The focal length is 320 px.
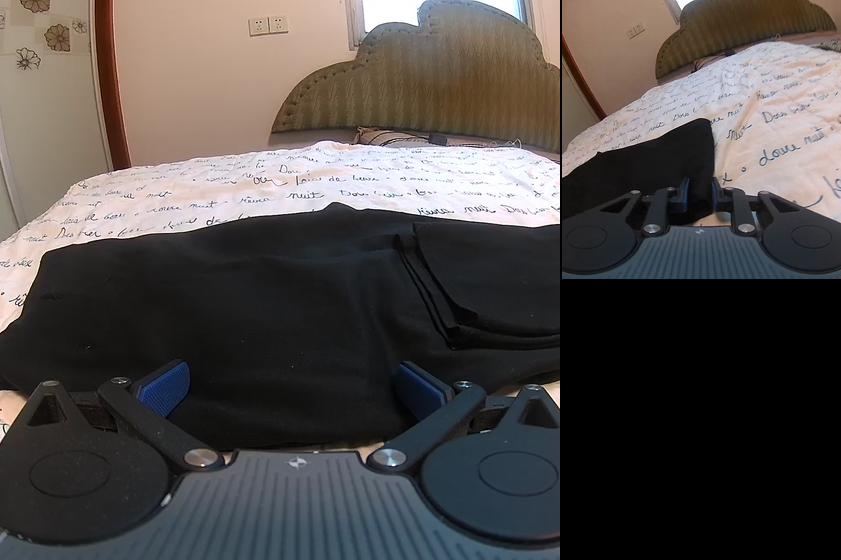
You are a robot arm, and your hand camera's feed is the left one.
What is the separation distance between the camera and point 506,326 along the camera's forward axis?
0.17m

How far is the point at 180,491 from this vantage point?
5.0 centimetres

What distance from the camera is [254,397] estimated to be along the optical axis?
15.1 cm

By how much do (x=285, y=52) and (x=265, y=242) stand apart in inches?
55.19

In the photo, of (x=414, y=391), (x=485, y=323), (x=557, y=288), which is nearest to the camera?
(x=414, y=391)

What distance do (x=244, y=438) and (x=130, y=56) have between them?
5.678 feet

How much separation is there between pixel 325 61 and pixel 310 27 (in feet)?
0.63

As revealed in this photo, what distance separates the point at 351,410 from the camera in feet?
0.47

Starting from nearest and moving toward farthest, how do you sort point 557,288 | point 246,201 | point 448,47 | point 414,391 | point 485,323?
1. point 414,391
2. point 485,323
3. point 557,288
4. point 246,201
5. point 448,47

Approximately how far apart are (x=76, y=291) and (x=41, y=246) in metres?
0.21

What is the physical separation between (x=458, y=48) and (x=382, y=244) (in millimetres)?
1589

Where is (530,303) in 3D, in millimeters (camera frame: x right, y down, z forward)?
(183, 15, 185)

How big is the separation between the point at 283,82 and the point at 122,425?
1552mm

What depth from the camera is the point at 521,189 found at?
408mm

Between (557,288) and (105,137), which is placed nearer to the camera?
(557,288)

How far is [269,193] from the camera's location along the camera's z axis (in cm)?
42.1

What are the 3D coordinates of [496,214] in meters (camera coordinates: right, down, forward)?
(0.261, -0.083, 0.324)

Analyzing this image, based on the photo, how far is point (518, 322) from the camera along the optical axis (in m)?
0.17

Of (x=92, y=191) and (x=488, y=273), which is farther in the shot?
(x=92, y=191)

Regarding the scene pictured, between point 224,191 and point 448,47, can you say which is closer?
point 224,191

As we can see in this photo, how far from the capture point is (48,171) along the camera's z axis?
0.89 meters

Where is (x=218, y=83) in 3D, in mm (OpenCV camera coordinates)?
(-295, -917, 1296)

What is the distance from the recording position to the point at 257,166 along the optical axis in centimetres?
56.8
